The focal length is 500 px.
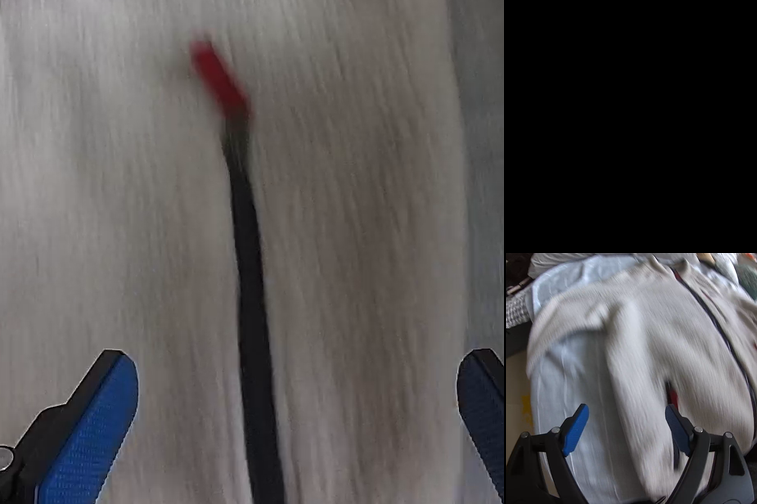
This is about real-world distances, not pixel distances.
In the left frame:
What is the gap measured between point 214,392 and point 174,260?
0.166 ft

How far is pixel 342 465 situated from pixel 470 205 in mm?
100

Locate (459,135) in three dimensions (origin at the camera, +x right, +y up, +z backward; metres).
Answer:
(0.075, 0.042, -0.169)

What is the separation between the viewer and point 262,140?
19.0 centimetres

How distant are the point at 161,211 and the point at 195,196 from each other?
0.049ft

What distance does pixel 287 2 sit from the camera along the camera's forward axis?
0.674 feet

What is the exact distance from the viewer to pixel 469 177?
0.558 feet

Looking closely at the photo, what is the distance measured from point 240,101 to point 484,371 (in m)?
0.14

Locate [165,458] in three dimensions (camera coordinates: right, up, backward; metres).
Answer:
(-0.032, -0.074, -0.168)

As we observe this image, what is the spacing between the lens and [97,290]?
19.3 centimetres

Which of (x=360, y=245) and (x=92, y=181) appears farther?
(x=92, y=181)

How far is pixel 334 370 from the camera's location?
150 millimetres

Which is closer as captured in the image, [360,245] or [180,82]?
[360,245]

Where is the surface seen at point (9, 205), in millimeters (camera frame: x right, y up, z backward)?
(-111, 19, -209)

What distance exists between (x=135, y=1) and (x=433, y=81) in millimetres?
152

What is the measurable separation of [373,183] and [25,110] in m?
0.17

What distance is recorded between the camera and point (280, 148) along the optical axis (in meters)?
0.19

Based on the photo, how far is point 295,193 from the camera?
179 millimetres

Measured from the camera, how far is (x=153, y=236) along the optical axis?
19.0cm

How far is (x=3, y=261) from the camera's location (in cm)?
20.4

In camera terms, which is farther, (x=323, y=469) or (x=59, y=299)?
(x=59, y=299)
